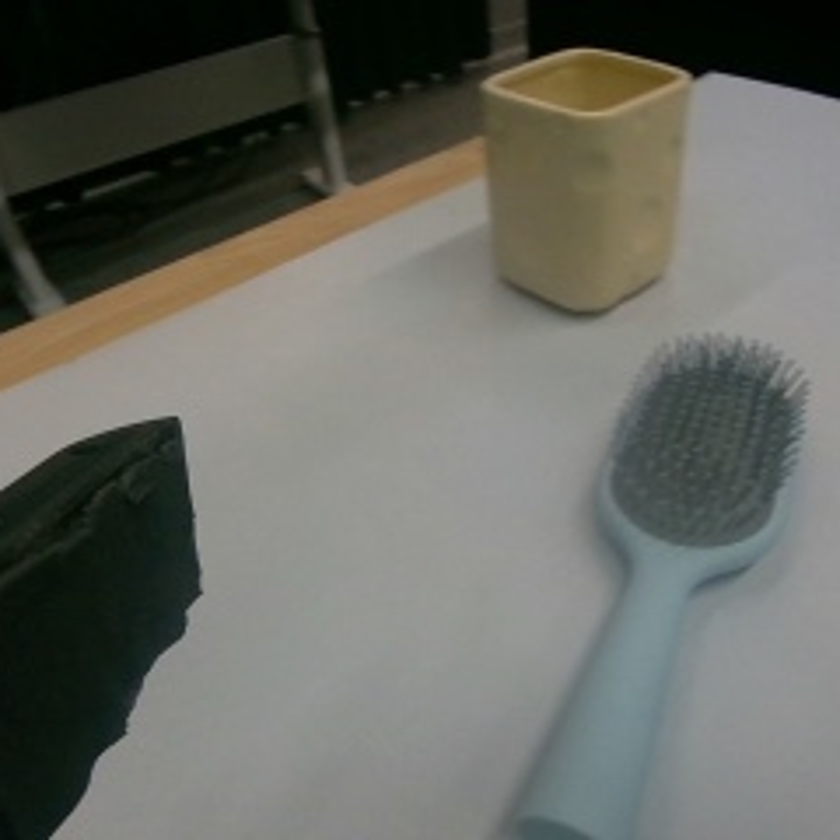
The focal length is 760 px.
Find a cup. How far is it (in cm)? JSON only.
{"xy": [586, 169], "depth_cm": 35.2}
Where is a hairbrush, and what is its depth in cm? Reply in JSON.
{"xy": [673, 526], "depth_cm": 27.2}
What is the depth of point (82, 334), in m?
0.461
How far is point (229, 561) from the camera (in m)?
0.301
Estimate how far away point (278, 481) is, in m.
0.333
